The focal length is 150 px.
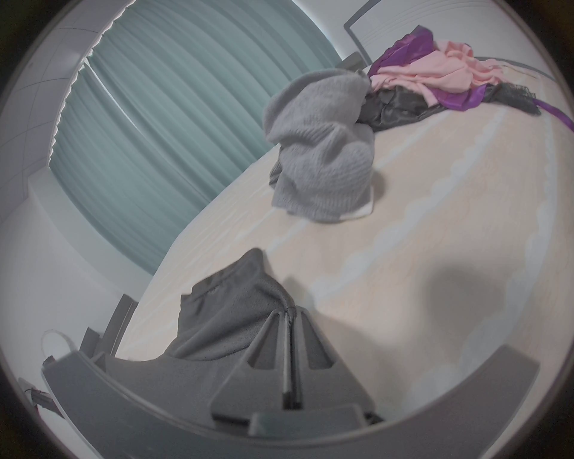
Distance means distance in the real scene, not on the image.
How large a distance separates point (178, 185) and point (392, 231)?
1.639m

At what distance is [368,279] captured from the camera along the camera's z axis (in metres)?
0.079

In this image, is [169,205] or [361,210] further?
[169,205]

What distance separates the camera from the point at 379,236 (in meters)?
0.092

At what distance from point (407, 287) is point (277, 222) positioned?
0.484 feet

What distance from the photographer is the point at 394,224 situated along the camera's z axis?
0.294 ft

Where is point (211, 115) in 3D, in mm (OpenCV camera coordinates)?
(-594, -906, 977)

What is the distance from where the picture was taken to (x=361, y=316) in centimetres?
6.8

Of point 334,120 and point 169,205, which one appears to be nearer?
point 334,120

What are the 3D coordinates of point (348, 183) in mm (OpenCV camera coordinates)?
(40, -30, 94)

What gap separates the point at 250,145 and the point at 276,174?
1.115 metres

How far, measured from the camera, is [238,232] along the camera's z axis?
25.0 cm

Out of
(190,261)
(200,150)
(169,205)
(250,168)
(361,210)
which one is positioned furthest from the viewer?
(169,205)

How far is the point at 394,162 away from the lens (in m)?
0.128

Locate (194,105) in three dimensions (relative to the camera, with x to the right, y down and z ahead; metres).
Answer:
(-0.729, -0.983, 0.901)

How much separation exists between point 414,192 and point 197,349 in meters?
0.212

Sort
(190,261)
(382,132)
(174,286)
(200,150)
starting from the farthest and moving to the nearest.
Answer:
(200,150) > (190,261) > (174,286) > (382,132)

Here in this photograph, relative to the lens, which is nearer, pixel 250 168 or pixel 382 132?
pixel 382 132

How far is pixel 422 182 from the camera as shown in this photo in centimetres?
9.2

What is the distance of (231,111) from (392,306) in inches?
55.98

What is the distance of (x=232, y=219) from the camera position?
321mm

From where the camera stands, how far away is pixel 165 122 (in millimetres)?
919

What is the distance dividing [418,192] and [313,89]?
154 mm
